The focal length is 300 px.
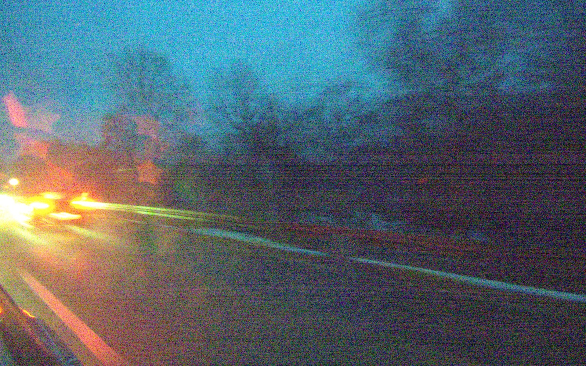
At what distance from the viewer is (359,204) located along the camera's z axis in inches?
951

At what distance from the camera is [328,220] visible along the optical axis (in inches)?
949

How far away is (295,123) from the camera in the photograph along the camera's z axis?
3063cm

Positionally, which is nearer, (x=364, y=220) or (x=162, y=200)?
(x=364, y=220)

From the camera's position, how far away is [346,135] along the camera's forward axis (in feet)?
132

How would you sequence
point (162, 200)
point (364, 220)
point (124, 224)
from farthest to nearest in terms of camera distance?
point (162, 200)
point (364, 220)
point (124, 224)

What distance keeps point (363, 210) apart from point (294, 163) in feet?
45.3

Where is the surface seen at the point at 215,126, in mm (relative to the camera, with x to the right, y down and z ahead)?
(-10584, -7835, 43967)

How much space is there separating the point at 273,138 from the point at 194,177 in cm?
3950

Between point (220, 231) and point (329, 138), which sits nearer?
point (220, 231)

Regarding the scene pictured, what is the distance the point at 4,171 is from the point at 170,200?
68.3ft

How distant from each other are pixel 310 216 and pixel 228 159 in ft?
66.5

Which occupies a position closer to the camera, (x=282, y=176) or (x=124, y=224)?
(x=124, y=224)

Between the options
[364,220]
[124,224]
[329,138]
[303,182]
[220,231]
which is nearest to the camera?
[124,224]

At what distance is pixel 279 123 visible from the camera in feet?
98.8

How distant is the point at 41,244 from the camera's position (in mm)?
8241

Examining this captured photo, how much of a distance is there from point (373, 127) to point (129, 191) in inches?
1574

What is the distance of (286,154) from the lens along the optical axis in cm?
3424

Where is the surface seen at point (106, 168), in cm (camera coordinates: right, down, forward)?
(-4155, -308, 6943)

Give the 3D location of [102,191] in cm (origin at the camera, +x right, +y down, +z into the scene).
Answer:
(-3604, 181, 5902)

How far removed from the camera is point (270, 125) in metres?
30.4

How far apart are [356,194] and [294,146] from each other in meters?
10.7

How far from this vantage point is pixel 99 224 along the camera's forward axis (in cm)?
895
